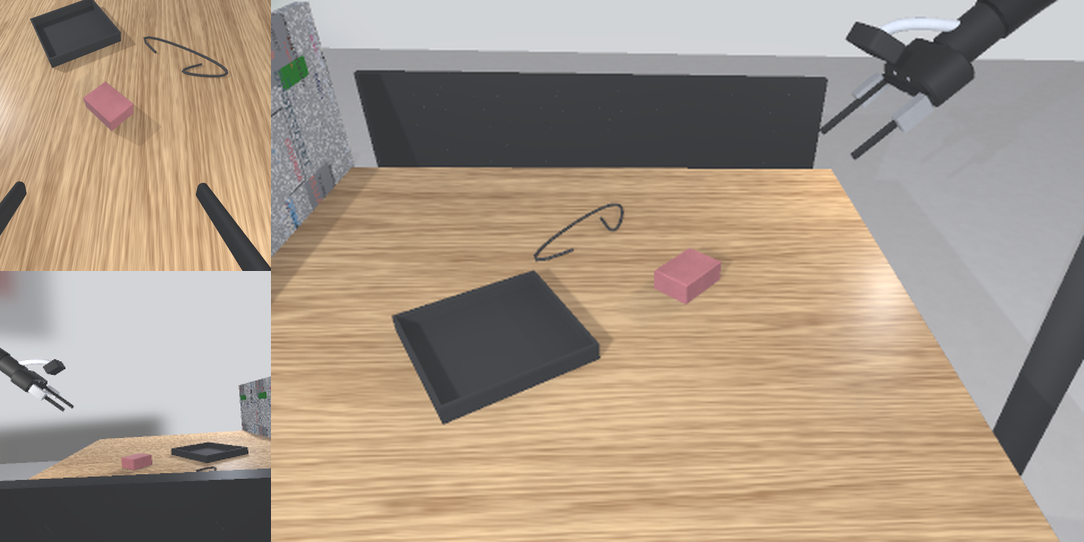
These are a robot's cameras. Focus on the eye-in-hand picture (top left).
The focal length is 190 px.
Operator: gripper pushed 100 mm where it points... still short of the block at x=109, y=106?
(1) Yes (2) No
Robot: 1
